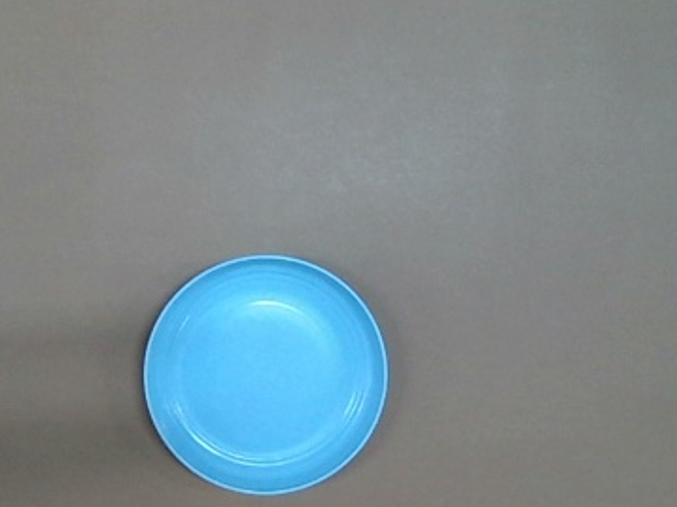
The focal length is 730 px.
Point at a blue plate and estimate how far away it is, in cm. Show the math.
Position in the image: (265, 375)
Edges: (142, 375), (388, 375)
Size in pixels = 388 - 142 = 246 px
Actual size ≈ 19.9 cm
Distance = focal length * actual size / size in pixels = 730 * 19.9 / 246 = 59.1 cm
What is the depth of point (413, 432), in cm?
62.3
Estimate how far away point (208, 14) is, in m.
0.583
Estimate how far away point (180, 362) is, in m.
0.610
